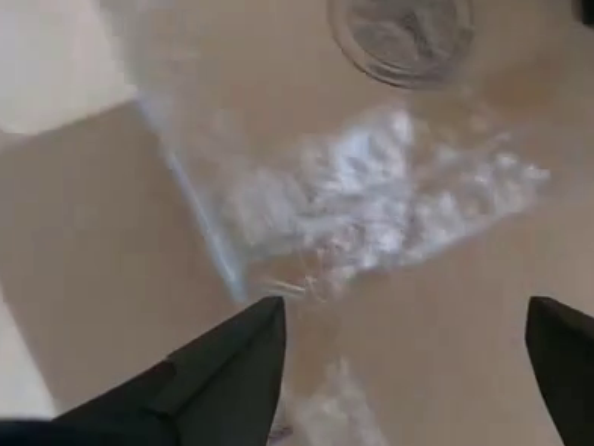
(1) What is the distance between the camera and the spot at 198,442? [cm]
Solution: 6.3 cm
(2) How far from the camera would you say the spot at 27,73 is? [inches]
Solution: 10.1 in
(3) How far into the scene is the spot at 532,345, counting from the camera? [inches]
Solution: 3.8 in
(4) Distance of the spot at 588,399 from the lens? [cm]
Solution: 7.6 cm
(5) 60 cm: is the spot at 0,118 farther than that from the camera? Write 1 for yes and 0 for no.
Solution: 0
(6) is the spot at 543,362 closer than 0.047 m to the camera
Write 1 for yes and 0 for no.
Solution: 0
